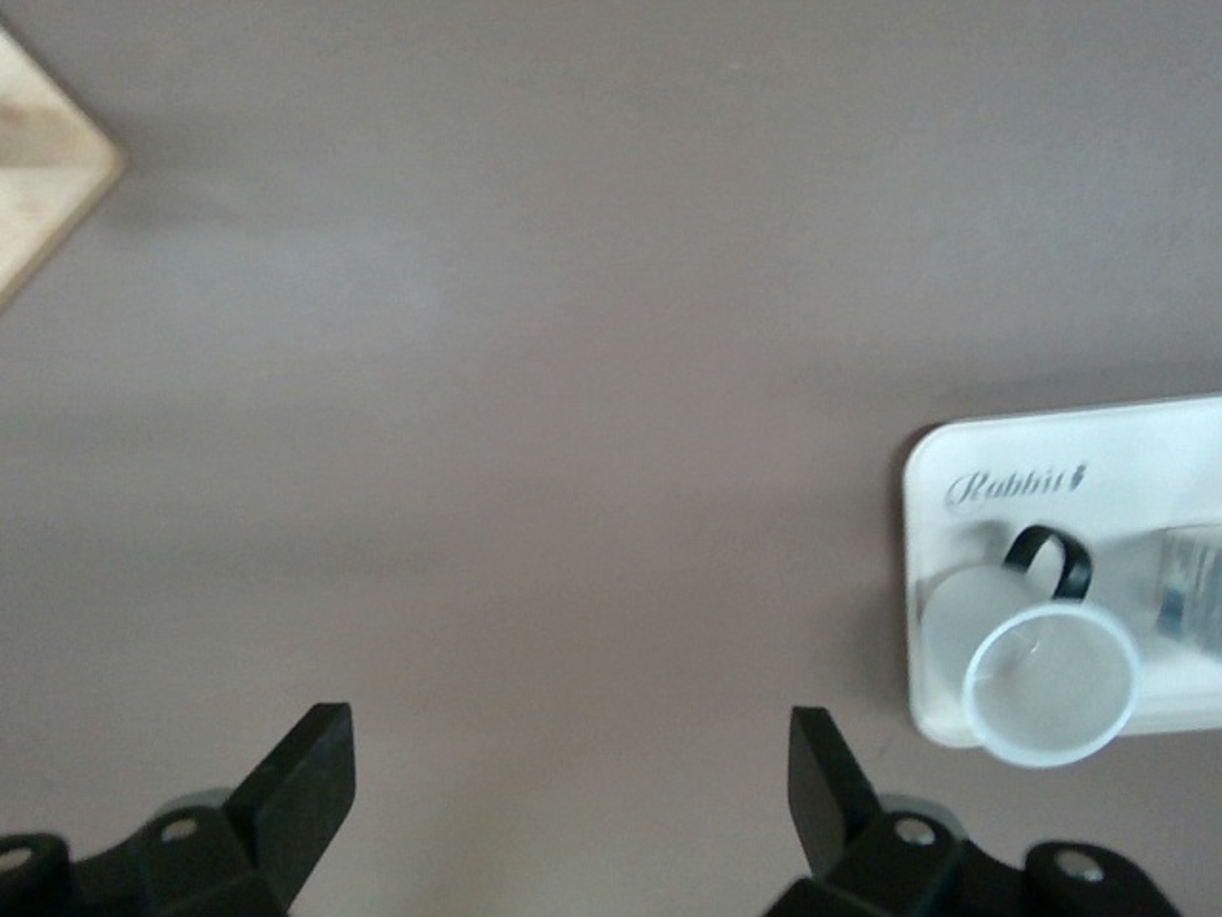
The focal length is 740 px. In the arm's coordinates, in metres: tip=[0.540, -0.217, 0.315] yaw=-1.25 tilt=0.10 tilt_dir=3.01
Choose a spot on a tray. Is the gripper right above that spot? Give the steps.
Tray: at (1114, 476)
Spot straight below the gripper: (622, 477)
Error right in the picture ≈ 0.310 m
Error up in the picture ≈ -0.003 m
Picture right, in the arm's axes = (cos(yaw), sin(yaw)) = (cos(-1.25), sin(-1.25)) = (0.315, -0.949)
Picture up, in the arm's axes = (-sin(yaw), cos(yaw)) = (0.949, 0.315)
Move = error right * picture right + error up * picture up = 0.310 * (0.315, -0.949) + (-0.003) * (0.949, 0.315) = (0.095, -0.295) m
New position = tip + move = (0.540, -0.217) + (0.095, -0.295) = (0.635, -0.512) m
Length of the move = sqrt(0.095^2 + (-0.295)^2) = 0.310 m
Lined up (within 0.02 m)? 0.310 >= 0.02, so no
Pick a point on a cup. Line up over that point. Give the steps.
Cup: at (1041, 669)
Spot straight below the gripper: (622, 477)
Error right in the picture ≈ 0.271 m
Error up in the picture ≈ -0.128 m
Picture right, in the arm's axes = (cos(yaw), sin(yaw)) = (cos(-1.25), sin(-1.25)) = (0.315, -0.949)
Picture up, in the arm's axes = (-sin(yaw), cos(yaw)) = (0.949, 0.315)
Move = error right * picture right + error up * picture up = 0.271 * (0.315, -0.949) + (-0.128) * (0.949, 0.315) = (-0.036, -0.297) m
New position = tip + move = (0.540, -0.217) + (-0.036, -0.297) = (0.504, -0.514) m
Length of the move = sqrt((-0.036)^2 + (-0.297)^2) = 0.299 m
Lined up before moving (within 0.02 m)? 0.299 >= 0.02, so no
